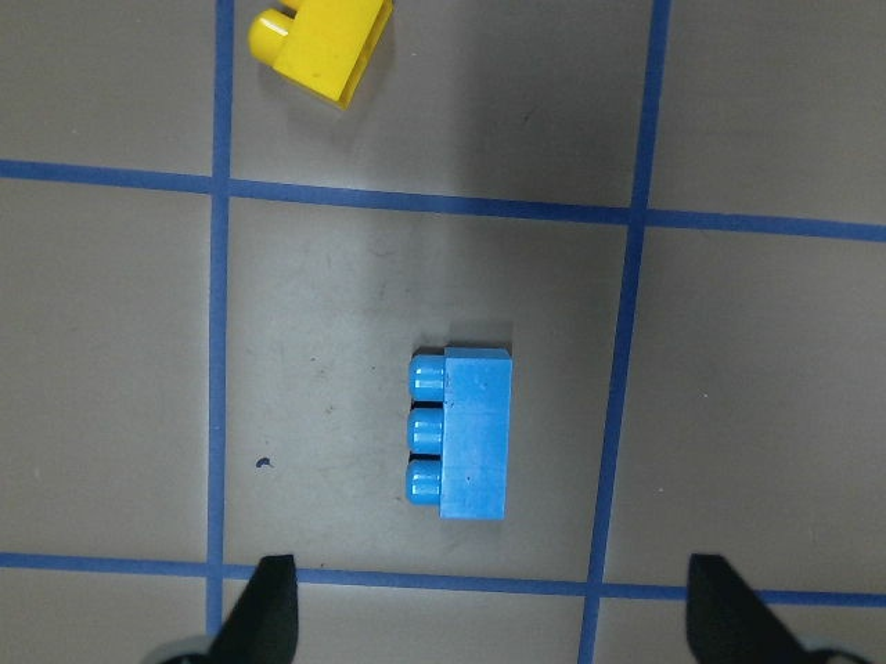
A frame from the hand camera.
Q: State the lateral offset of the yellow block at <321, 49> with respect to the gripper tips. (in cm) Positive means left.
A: 7.6
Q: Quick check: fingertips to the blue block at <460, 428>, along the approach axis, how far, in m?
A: 0.199
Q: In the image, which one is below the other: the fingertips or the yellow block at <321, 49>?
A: the fingertips
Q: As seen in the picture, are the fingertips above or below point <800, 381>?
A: below
